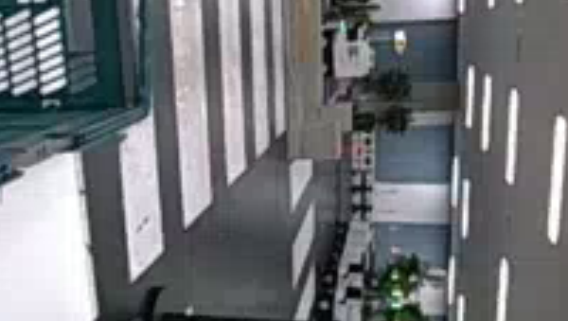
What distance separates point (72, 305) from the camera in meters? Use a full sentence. From the lens, point (72, 305) is about 0.67 meters away.
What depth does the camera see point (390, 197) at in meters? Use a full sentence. Along the camera's viewing axis, point (390, 197) is 14.79 meters out.
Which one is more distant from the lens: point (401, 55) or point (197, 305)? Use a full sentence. Between point (401, 55) and point (197, 305), the one lying at greater depth is point (401, 55).
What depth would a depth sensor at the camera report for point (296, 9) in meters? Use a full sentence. The camera's distance to point (296, 9) comes out to 6.91 meters.
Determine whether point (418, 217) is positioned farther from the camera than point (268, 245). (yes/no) Yes
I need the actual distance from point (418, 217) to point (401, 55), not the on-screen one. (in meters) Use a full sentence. Point (418, 217) and point (401, 55) are 3.73 meters apart.
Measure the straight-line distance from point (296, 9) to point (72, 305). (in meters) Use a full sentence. Between point (296, 9) and point (72, 305), the distance is 6.52 meters.
